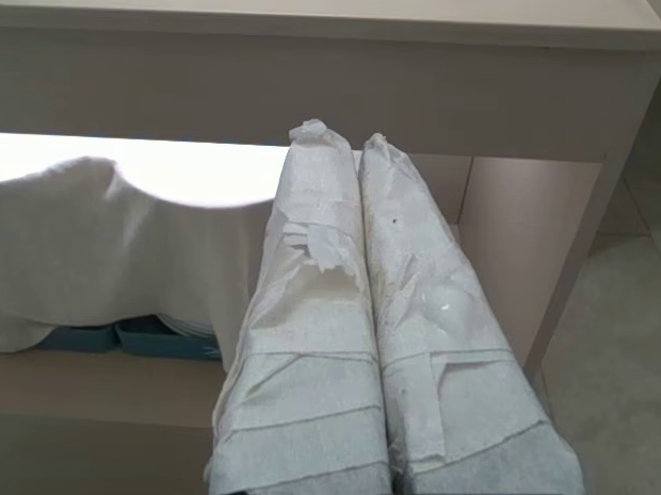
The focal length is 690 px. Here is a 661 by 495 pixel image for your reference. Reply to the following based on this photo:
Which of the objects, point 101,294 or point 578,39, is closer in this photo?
point 578,39

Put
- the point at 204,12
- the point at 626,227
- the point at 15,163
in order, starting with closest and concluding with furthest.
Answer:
1. the point at 204,12
2. the point at 15,163
3. the point at 626,227

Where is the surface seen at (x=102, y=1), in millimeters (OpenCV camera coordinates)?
(-140, -152, 411)

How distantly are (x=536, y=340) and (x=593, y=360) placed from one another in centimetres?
78.0

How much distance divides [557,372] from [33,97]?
1.102 meters

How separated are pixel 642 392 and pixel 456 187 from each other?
62.3 centimetres

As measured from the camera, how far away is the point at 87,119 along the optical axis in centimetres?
47.5

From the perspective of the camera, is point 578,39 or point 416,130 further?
point 416,130

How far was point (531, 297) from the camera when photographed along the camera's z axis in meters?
0.648

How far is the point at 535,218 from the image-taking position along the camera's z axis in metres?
0.640

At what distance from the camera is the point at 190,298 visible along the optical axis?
2.406 ft

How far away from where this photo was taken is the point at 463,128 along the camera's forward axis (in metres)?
0.471

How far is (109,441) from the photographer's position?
2.601 feet

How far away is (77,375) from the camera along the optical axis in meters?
0.798

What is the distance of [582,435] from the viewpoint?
4.032 ft

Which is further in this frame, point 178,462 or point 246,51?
point 178,462

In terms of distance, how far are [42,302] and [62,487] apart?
0.278 metres

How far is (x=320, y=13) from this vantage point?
0.407 meters

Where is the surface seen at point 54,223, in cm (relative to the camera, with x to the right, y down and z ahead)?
(-28.1, -2.6, 69.2)

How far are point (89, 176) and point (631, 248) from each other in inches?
48.71

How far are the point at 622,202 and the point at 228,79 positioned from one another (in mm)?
1388

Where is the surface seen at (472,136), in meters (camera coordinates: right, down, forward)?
(0.097, -0.077, 0.477)

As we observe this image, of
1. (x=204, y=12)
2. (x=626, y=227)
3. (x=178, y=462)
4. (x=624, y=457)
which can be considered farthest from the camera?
(x=626, y=227)
